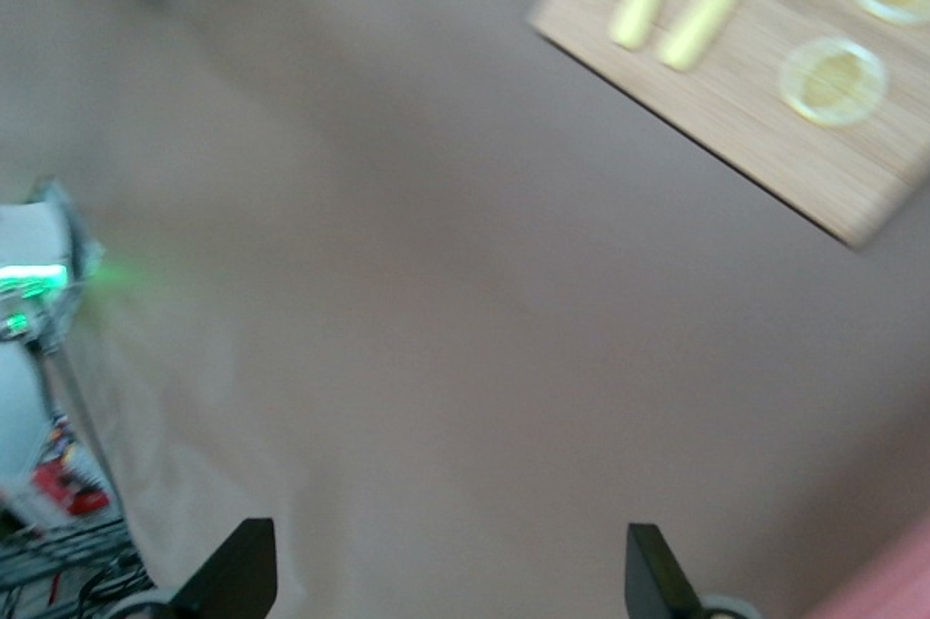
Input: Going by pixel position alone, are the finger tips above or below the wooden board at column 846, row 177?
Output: below
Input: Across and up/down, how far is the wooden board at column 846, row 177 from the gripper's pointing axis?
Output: right: 10.6 inches, up: 5.1 inches
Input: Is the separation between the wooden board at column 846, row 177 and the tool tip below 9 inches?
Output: nope
